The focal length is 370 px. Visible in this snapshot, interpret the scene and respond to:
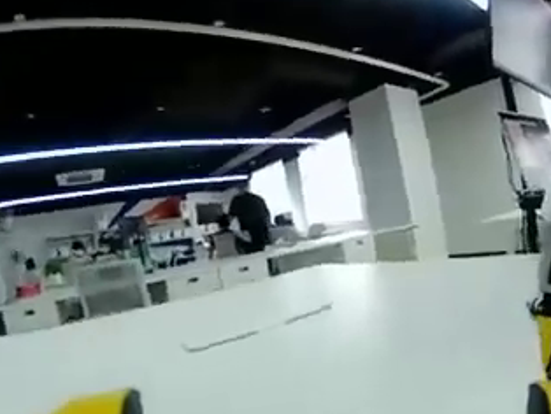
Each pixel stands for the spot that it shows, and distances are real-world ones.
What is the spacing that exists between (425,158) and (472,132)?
3.366 ft

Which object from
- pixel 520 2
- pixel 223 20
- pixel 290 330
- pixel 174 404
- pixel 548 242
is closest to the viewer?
pixel 548 242

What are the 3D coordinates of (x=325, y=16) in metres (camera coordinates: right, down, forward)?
(0.435, -1.879, 3.283)

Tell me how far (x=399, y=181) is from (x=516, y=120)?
13.049 ft

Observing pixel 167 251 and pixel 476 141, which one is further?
pixel 167 251

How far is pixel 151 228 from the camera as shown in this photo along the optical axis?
20.562 feet

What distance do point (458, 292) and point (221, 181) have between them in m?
6.47

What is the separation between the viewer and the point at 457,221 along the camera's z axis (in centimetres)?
528.5

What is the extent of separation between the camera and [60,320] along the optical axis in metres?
2.04

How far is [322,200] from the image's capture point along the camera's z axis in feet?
21.06

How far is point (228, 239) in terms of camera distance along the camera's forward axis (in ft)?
12.72

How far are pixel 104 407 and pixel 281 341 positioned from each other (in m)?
0.48

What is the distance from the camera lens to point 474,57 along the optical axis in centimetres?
431.8

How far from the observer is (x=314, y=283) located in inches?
40.69

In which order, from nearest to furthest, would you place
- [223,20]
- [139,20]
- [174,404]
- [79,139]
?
1. [174,404]
2. [139,20]
3. [223,20]
4. [79,139]

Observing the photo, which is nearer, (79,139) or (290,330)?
(290,330)

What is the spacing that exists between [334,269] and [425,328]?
807mm

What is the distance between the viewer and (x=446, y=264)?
89.2cm

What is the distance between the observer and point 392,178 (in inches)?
190.92

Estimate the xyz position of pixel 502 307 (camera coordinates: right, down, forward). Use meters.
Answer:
(0.315, 0.142, 0.434)

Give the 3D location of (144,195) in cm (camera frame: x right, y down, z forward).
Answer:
(-246.4, -22.6, 665.5)

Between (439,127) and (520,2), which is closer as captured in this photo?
(520,2)

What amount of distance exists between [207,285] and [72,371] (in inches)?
84.28
